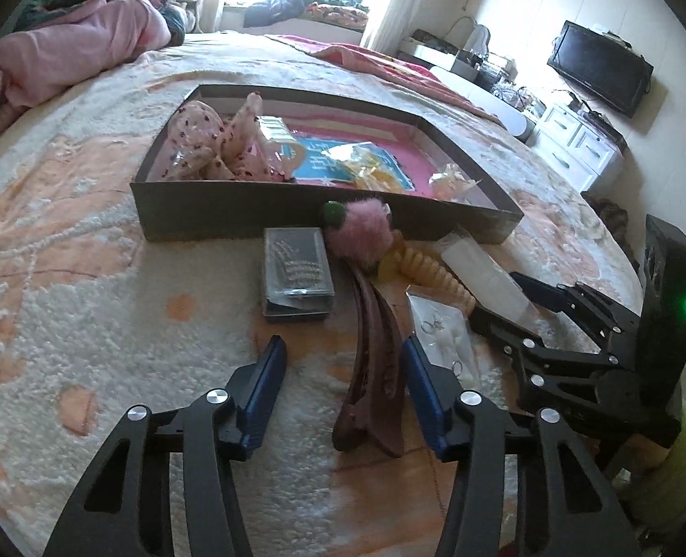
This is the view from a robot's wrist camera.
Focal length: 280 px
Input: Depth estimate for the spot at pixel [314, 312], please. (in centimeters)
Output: 12.5 cm
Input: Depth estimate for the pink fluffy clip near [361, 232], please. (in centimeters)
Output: 13.6 cm
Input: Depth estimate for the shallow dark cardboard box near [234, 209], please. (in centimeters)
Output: 13.8 cm
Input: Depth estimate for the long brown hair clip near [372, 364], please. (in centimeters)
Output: 10.9 cm
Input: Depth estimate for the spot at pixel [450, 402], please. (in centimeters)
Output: 7.5 cm
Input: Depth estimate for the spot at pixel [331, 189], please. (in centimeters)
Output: 14.4 cm
